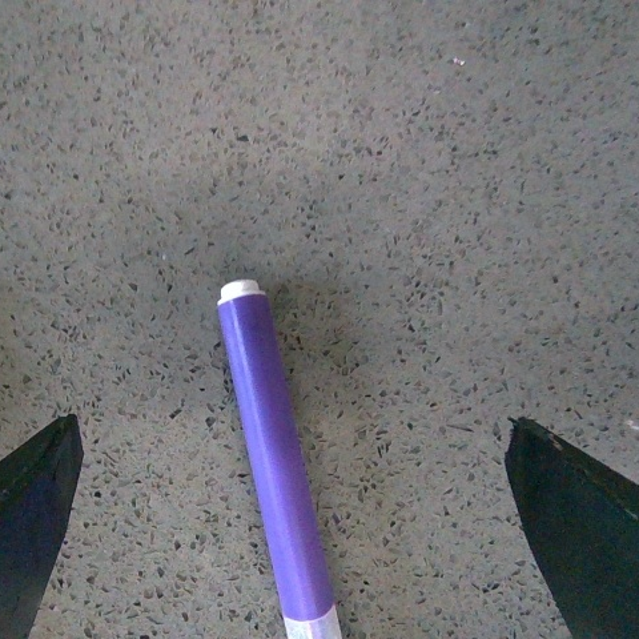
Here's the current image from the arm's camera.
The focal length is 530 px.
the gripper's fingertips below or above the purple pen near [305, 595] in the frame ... above
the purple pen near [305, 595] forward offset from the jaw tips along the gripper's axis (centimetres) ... 1.1
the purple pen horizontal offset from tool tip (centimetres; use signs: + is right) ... +0.8
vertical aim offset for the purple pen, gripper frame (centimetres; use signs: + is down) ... +6.6
